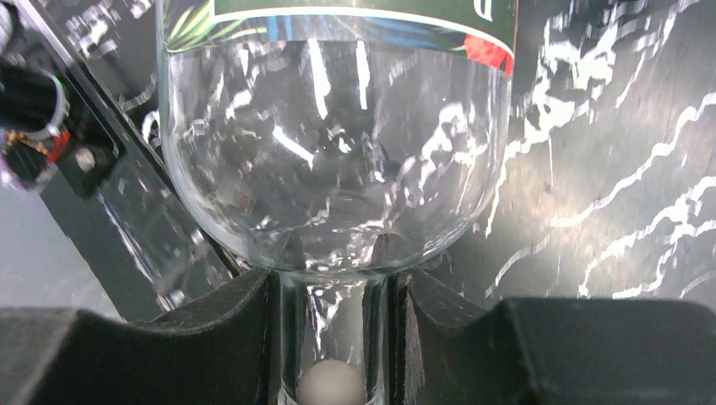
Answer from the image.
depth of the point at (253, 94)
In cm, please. 7.0 centimetres.
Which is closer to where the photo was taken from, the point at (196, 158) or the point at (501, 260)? The point at (196, 158).
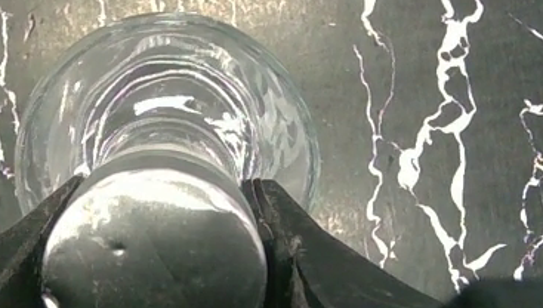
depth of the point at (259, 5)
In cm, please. 31.9 centimetres.
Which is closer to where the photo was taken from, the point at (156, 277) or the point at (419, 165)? The point at (156, 277).
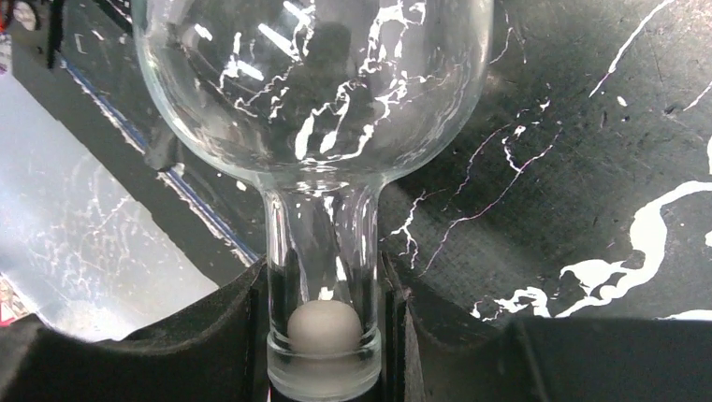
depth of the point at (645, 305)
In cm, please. 16.8 centimetres.
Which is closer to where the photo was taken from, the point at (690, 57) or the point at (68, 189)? The point at (690, 57).
